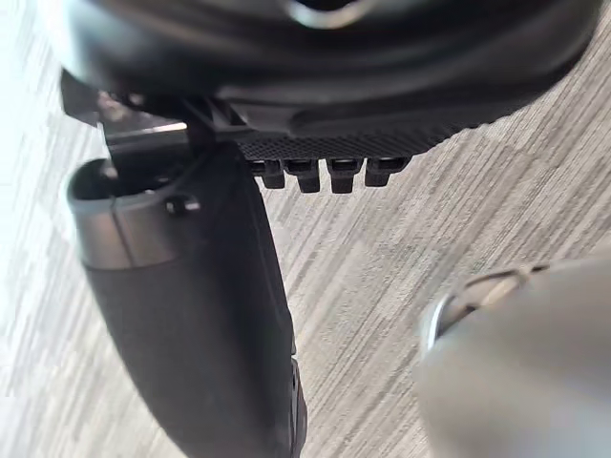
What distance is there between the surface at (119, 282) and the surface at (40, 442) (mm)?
1508

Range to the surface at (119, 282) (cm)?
4.7

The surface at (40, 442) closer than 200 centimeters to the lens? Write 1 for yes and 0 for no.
1

